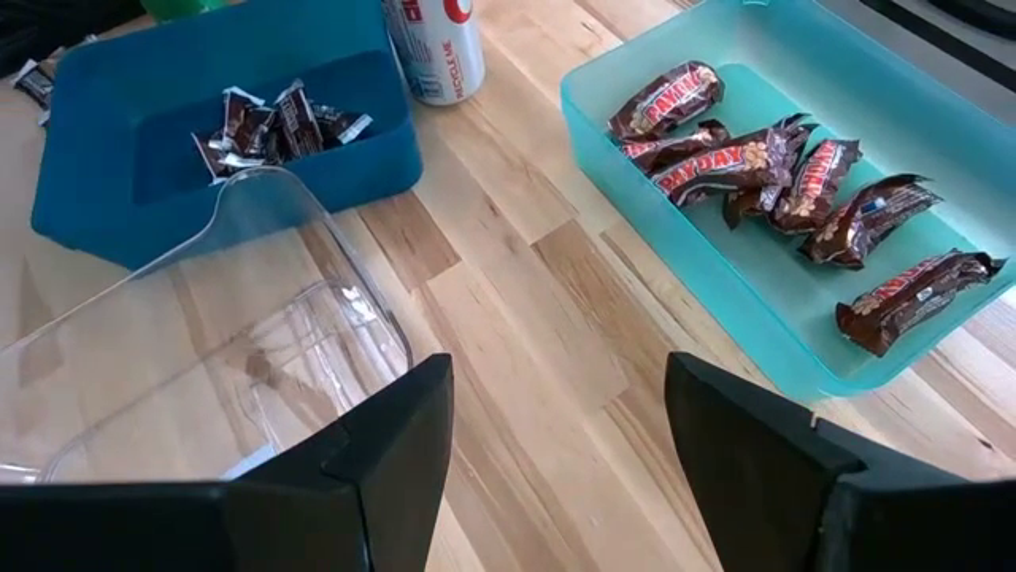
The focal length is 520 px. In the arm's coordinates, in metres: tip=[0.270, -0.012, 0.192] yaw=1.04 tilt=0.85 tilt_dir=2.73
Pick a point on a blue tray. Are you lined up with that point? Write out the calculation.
Blue tray: at (799, 62)
Where the gripper would land if lowered vertically: (588, 486)
Offset right in the picture ≈ 0.173 m
Offset up in the picture ≈ 0.287 m
Picture right, in the arm's axes = (cos(yaw), sin(yaw)) = (cos(1.04), sin(1.04)) = (0.506, 0.862)
Picture up, in the arm's axes = (-sin(yaw), cos(yaw)) = (-0.862, 0.506)
Move = offset right × picture right + offset up × picture up = 0.173 × (0.506, 0.862) + 0.287 × (-0.862, 0.506) = (-0.160, 0.294) m
Goal = tip + move = (0.270, -0.012) + (-0.160, 0.294) = (0.110, 0.282) m
Length of the move = √((-0.160)² + 0.294²) = 0.335 m
Lined up (within 0.02 m)? 0.335 ≥ 0.02, so no
